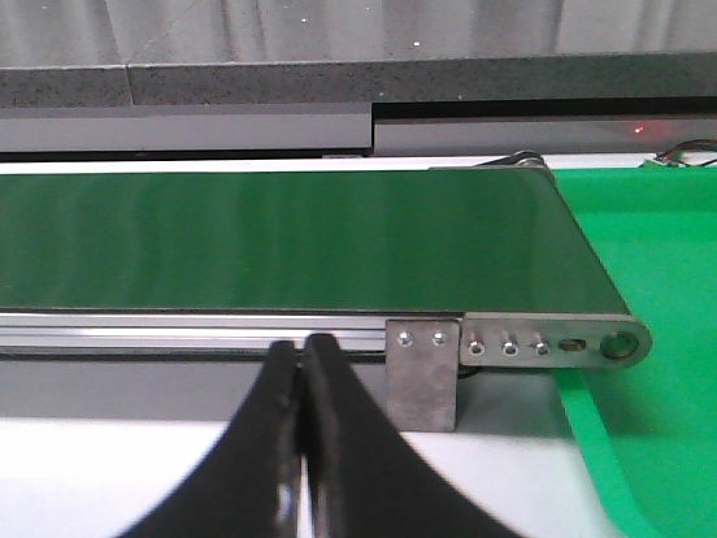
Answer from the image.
The gap between the jaw tips and the green tray at pixel column 643, row 420 is about 269 mm.
